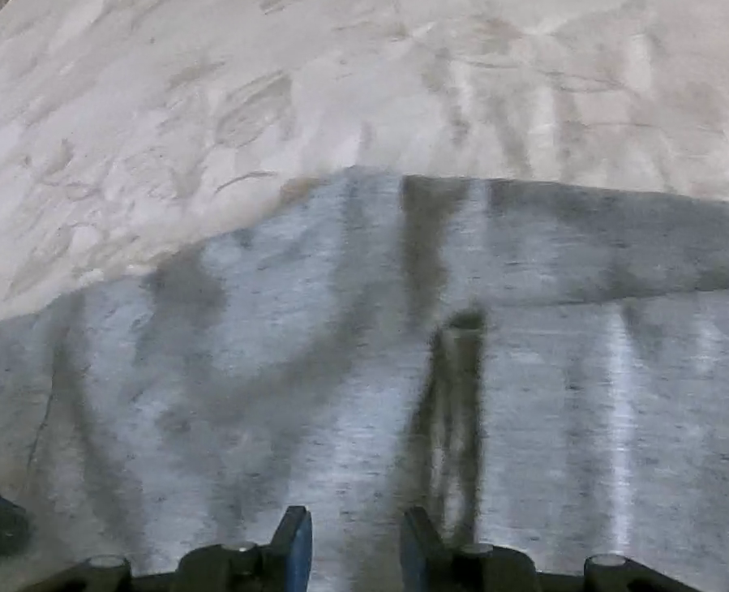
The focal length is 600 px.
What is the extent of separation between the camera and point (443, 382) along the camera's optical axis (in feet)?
0.703

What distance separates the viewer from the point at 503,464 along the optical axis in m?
0.192

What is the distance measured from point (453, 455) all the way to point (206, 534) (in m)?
0.104

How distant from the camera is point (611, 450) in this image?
18.0 cm

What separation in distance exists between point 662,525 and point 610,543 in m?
0.018

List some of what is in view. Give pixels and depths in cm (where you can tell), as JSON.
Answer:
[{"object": "pale patterned bed cover", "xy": [419, 6]}, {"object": "drawstring", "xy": [456, 411], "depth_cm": 20.6}, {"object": "grey pants", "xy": [499, 395]}]

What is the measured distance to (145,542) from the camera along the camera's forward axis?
0.228 meters

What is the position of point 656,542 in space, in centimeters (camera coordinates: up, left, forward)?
(-7.3, -9.2, 16.2)

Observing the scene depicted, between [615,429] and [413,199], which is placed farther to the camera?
[413,199]

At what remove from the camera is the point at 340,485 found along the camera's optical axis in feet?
0.695

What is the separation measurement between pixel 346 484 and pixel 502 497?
58 millimetres

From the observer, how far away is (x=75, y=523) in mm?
245

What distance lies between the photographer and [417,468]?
204mm

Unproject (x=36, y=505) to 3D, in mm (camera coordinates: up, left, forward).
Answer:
(-99, 166, 259)

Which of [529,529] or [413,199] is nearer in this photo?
[529,529]

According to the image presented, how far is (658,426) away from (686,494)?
2.4cm

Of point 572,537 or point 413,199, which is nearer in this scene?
point 572,537

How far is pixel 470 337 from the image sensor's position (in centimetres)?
21.8
